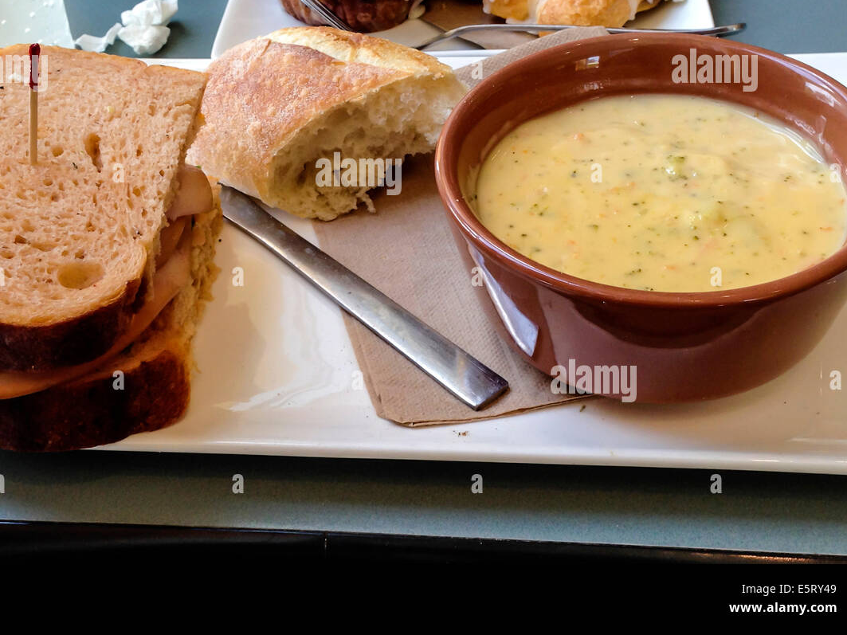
Prompt: What is the depth value of the metal knife?
Response: Approximately 17.6 in.

Prompt: How far from the camera would you say the metal fork is?
Response: Approximately 22.9 in.

Prompt: Checking: how far is the spot at (7, 484) from my camera right now?
Response: Approximately 16.9 in.

Prompt: What's the depth to the brown paper napkin @ (433, 289)?
Response: Approximately 17.9 in.

Prompt: If I'm looking through this camera, how far away is the crusty bread roll?
Response: Approximately 19.1 in.

